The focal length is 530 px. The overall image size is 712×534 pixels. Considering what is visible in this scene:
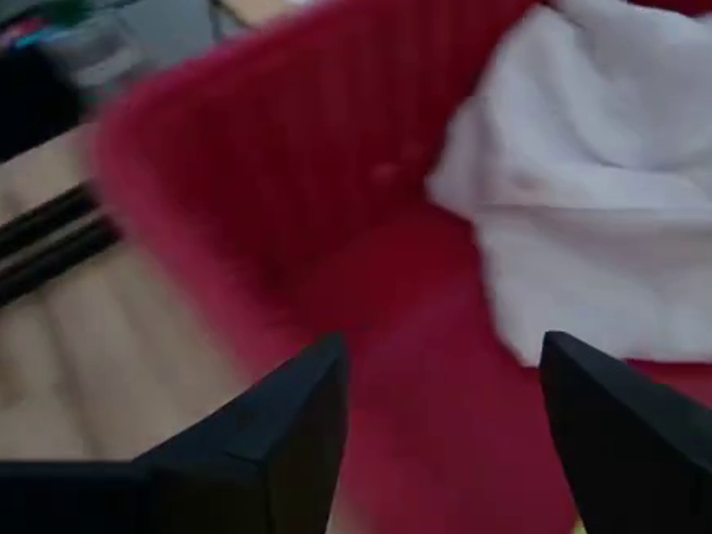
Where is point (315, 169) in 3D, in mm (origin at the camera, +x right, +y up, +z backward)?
(-26, 65, -357)

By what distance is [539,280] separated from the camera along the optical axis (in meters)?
0.372

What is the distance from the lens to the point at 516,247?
1.252ft

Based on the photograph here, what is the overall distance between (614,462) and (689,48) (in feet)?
1.162

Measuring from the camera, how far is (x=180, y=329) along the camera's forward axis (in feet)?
1.533

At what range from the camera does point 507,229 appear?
0.387 m

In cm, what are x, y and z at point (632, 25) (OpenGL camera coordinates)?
(18.9, 16.5, -34.6)

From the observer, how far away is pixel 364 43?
317 mm

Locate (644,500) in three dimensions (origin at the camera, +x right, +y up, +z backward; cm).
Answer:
(3.8, -3.1, -6.8)

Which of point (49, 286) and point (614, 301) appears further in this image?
point (49, 286)

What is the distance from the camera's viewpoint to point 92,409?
0.438 meters

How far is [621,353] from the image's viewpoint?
358 millimetres

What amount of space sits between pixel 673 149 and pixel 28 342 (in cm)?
53.2

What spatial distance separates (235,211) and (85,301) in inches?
9.48

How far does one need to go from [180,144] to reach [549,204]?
0.782ft

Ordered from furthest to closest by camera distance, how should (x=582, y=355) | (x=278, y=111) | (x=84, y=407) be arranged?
(x=84, y=407) → (x=278, y=111) → (x=582, y=355)

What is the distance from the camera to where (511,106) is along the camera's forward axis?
0.366m

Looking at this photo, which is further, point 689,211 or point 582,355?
point 689,211

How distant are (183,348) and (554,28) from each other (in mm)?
383

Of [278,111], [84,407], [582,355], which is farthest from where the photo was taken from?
[84,407]

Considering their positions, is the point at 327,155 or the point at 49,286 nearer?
the point at 327,155

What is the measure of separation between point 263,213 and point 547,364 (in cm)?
27.4

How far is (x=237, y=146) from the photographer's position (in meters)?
0.306
